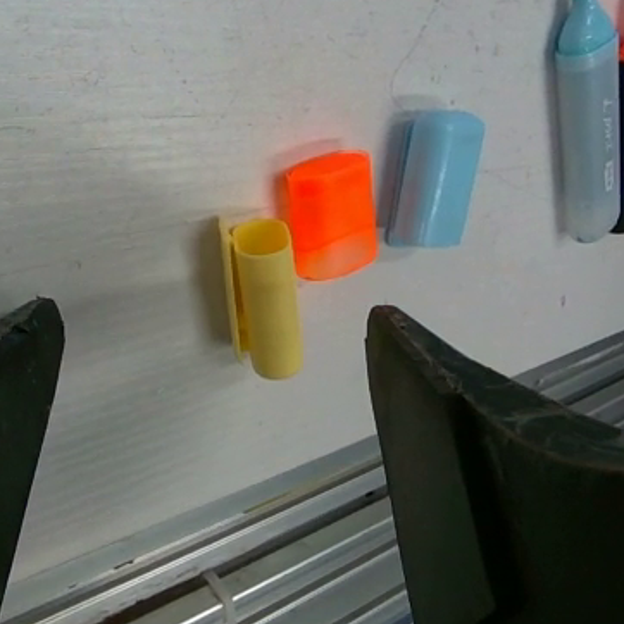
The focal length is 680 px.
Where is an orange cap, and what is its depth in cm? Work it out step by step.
Location: (330, 200)
Edges: (326, 156), (337, 276)
Size in the image = √((337 - 326)² + (276 - 156)²) = 121 px
Physical size ≈ 3.3 cm
Depth = focal length × physical size / size in the image = 680 × 3.3 / 121 = 18.5 cm
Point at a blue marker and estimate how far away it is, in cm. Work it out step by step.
Location: (586, 50)
Edges: (560, 106), (618, 105)
Size in the image = √((618 - 560)² + (106 - 105)²) = 58 px
Physical size ≈ 2.1 cm
Depth = focal length × physical size / size in the image = 680 × 2.1 / 58 = 24.6 cm
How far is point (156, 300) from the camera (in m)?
0.18
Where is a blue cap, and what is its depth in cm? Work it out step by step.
Location: (442, 150)
Edges: (423, 244), (450, 111)
Size in the image = √((450 - 423)² + (244 - 111)²) = 136 px
Physical size ≈ 4.0 cm
Depth = focal length × physical size / size in the image = 680 × 4.0 / 136 = 20.0 cm
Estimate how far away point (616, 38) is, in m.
0.23
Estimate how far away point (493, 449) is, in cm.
7.6
